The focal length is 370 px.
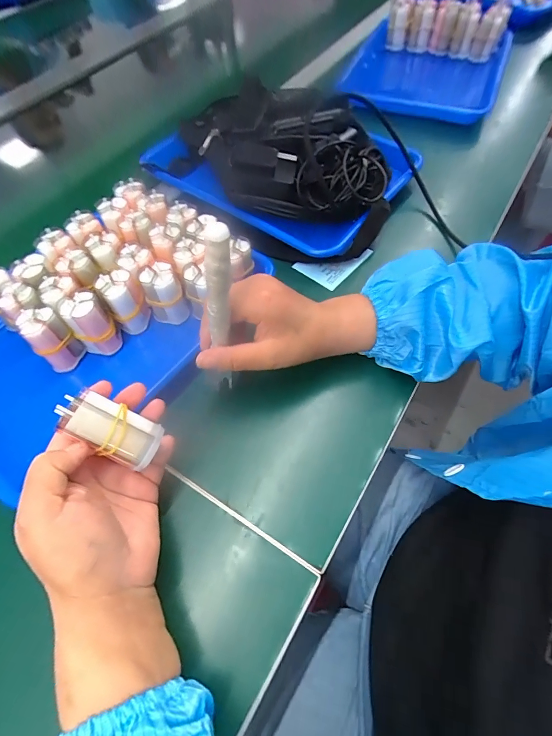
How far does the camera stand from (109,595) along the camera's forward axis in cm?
21.9

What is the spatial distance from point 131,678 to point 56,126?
6.121 ft

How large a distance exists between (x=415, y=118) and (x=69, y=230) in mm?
559

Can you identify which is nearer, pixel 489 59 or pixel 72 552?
pixel 72 552

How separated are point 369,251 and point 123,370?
32.3 centimetres

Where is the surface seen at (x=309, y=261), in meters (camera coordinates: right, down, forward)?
(0.040, -0.127, 0.440)

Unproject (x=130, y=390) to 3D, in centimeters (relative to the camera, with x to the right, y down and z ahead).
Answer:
(-11.1, 1.7, 28.0)

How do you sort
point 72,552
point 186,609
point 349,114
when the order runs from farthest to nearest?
point 349,114, point 186,609, point 72,552

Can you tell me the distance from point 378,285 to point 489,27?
634 millimetres

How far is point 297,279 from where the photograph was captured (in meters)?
0.441

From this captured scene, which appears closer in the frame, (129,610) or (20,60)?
(129,610)

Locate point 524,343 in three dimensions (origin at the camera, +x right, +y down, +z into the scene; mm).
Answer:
(225, -22, 334)

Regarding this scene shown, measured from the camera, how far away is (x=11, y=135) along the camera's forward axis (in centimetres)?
145.0

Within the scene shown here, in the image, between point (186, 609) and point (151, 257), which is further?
point (151, 257)

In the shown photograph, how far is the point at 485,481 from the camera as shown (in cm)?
28.4

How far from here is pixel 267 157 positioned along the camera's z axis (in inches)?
17.53

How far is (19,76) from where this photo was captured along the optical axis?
1298 millimetres

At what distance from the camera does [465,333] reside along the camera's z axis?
32.3 cm

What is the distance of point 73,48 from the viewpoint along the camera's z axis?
4.142ft

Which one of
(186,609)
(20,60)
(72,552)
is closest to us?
(72,552)

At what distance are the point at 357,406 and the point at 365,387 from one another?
0.072 feet

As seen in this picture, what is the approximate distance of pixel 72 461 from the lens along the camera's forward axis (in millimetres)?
235

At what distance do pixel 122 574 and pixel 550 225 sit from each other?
45.50 inches
